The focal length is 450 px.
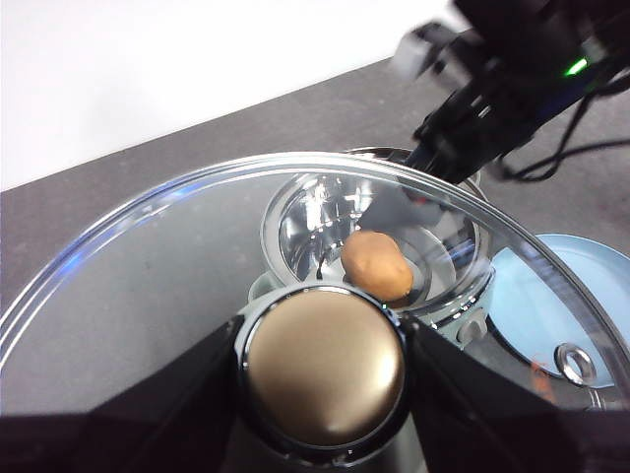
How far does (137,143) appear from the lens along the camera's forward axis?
815 mm

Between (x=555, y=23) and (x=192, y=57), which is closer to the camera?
(x=555, y=23)

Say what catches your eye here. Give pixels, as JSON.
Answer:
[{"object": "round clear glass lid", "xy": [149, 267]}]

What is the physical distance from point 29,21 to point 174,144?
10.87 inches

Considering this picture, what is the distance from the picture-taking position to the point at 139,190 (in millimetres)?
738

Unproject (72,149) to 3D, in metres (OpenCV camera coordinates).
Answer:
(-0.423, -0.149, 0.761)

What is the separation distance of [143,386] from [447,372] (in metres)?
0.061

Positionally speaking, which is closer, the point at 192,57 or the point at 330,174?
the point at 330,174

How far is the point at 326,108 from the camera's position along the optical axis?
83.3 centimetres

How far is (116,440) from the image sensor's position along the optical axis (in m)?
0.062

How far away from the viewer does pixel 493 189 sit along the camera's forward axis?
2.193 feet

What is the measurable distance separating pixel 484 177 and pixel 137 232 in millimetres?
608

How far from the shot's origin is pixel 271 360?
10.2cm

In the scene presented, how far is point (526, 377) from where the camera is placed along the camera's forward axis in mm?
473

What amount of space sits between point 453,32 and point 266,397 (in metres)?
0.300

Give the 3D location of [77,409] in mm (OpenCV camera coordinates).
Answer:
(-283, 199, 519)

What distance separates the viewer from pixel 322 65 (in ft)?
2.925

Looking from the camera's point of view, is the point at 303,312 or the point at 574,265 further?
the point at 574,265
